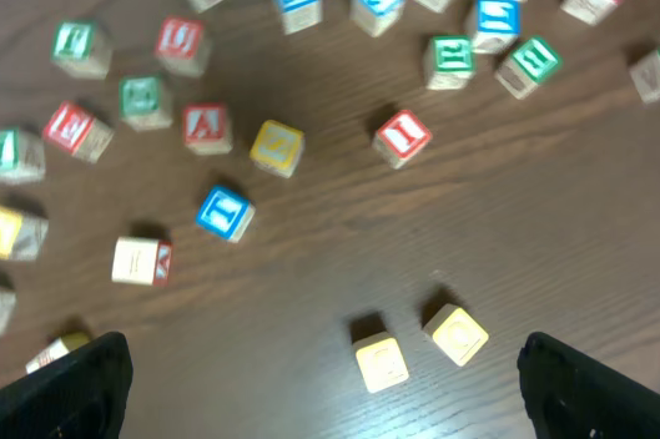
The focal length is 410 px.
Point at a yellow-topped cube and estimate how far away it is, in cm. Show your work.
Pixel: (277, 147)
Endpoints: (269, 170), (287, 126)
Size in pixels = √((287 − 269)² + (170 − 126)²) = 48 px
Real size ≈ 3.6 cm
Depth = focal length × real size ÷ size in pixels = 410 × 3.6 ÷ 48 = 30.8 cm
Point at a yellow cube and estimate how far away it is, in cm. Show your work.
Pixel: (381, 359)
Endpoints: (372, 336), (389, 385)
Size in pixels = √((389 − 372)² + (385 − 336)²) = 52 px
Real size ≈ 3.5 cm
Depth = focal length × real size ÷ size in pixels = 410 × 3.5 ÷ 52 = 27.6 cm
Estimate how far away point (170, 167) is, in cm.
33.0
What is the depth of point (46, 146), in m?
0.333
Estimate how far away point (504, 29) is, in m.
0.314
